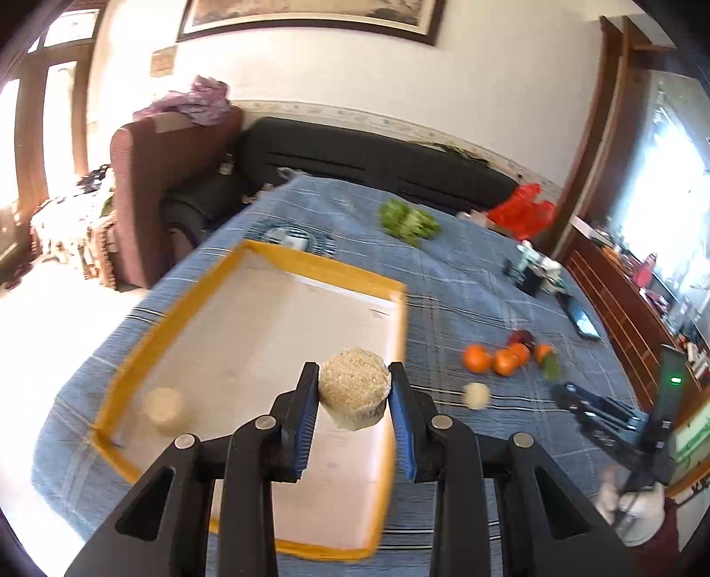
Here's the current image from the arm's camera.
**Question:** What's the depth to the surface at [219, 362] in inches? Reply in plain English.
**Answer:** The surface at [219, 362] appears at a camera distance of 9.7 in.

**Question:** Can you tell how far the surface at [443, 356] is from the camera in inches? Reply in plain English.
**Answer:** Along the camera's viewing axis, the surface at [443, 356] is 12.8 in out.

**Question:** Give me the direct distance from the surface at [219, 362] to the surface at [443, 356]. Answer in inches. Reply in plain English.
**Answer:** In the real scene, the surface at [219, 362] and the surface at [443, 356] are separated by 10.3 in, point to point.

